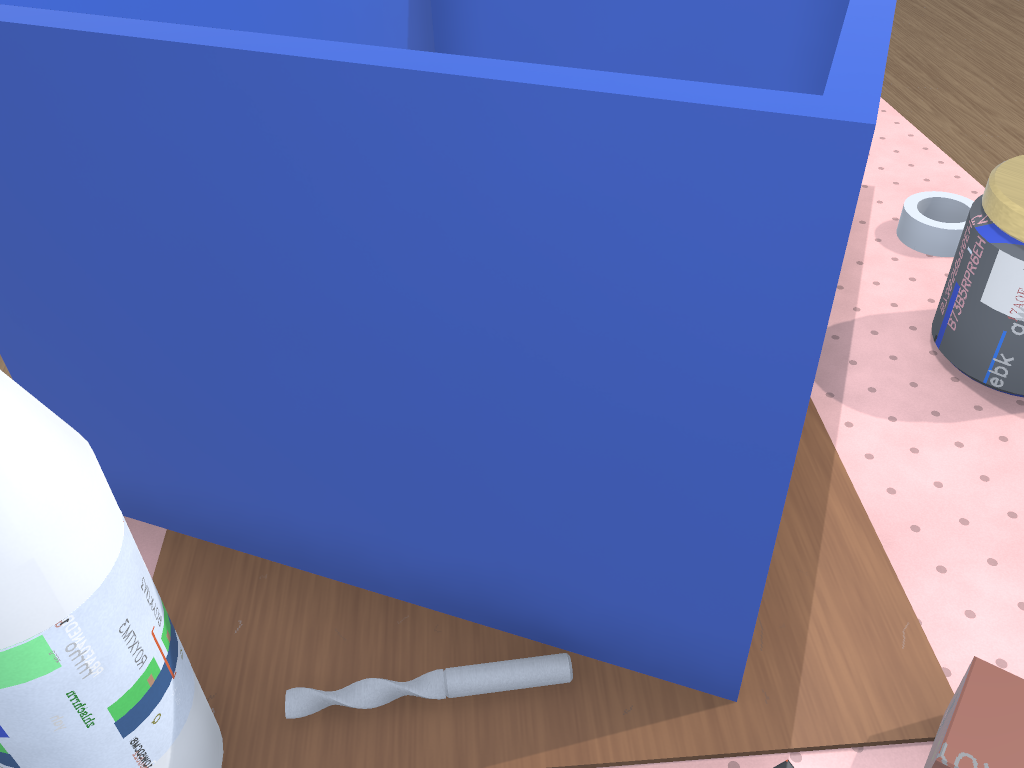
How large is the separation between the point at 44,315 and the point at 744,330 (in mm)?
252

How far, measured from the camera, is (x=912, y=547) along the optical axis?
1.257 ft

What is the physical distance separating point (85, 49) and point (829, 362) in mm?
373

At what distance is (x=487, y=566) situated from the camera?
0.331 meters

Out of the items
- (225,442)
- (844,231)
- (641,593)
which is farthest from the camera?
(225,442)

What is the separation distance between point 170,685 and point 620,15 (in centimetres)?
47.9

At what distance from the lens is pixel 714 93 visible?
0.201 metres

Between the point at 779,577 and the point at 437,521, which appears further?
the point at 779,577

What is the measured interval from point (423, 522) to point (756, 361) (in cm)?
14.5

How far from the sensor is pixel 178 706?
280 millimetres

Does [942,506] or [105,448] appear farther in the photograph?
[942,506]

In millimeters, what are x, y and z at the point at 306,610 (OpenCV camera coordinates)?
(-82, 91, 364)

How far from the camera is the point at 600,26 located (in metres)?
0.589

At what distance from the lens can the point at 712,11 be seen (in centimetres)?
55.9

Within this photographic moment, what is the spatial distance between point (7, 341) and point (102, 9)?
135mm

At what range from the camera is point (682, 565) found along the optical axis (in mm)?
293

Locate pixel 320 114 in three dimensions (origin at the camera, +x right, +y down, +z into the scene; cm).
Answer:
(-4.9, -6.9, 23.4)

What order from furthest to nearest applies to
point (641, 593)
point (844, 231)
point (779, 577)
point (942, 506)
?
point (942, 506) → point (779, 577) → point (641, 593) → point (844, 231)

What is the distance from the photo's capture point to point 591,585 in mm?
316

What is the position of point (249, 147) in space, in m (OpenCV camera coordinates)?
(-0.072, -0.065, 0.249)

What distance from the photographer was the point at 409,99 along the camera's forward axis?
222 millimetres

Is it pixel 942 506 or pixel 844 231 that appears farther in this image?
pixel 942 506

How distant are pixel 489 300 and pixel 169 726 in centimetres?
16.2
